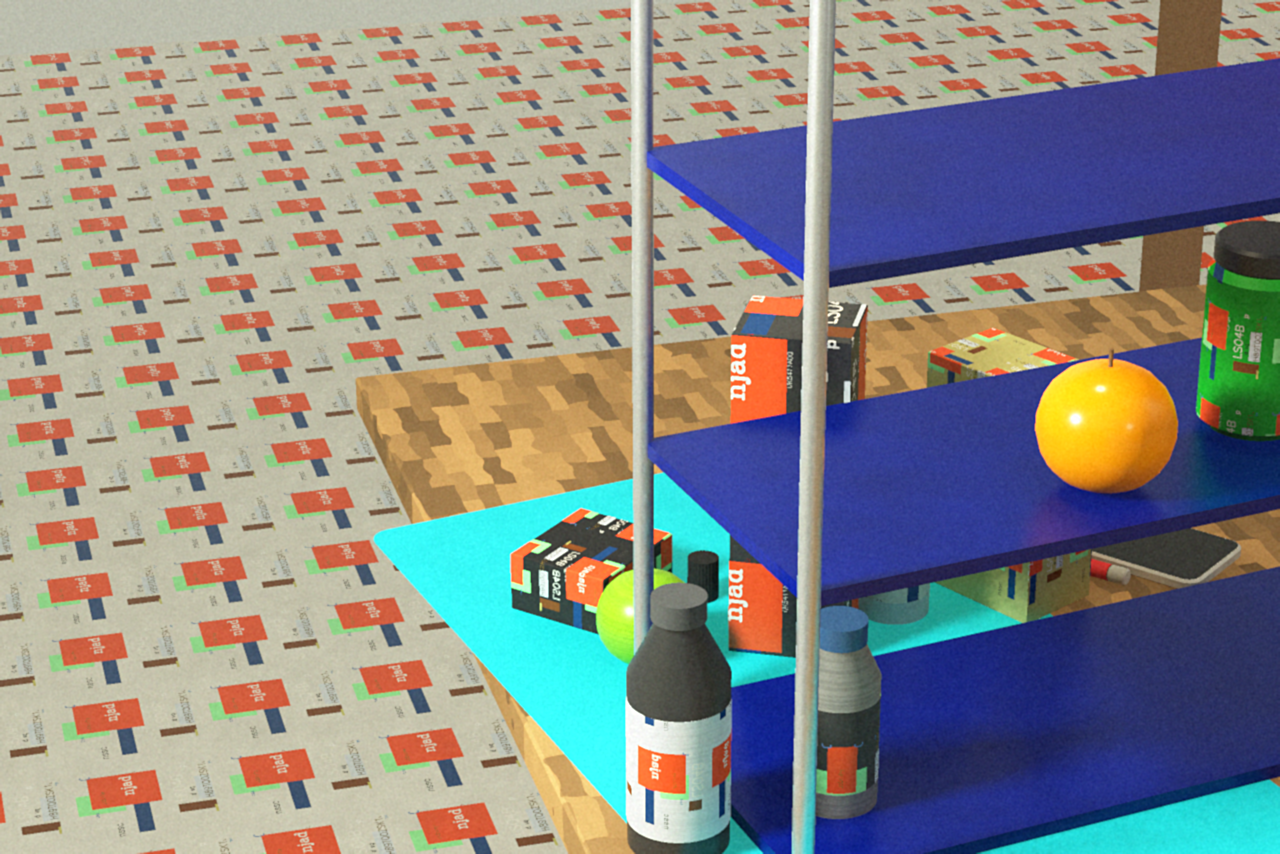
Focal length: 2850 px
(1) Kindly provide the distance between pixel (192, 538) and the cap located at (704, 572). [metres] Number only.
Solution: 2.17
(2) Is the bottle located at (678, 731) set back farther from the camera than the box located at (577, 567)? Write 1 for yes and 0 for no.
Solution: 0
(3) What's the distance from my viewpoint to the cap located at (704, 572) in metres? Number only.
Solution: 1.80
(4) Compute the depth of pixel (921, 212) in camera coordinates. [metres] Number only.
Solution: 1.44
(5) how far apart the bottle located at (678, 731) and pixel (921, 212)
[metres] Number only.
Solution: 0.30
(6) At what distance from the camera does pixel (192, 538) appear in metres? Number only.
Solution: 3.87
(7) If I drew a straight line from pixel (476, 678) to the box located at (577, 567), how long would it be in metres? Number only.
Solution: 1.76
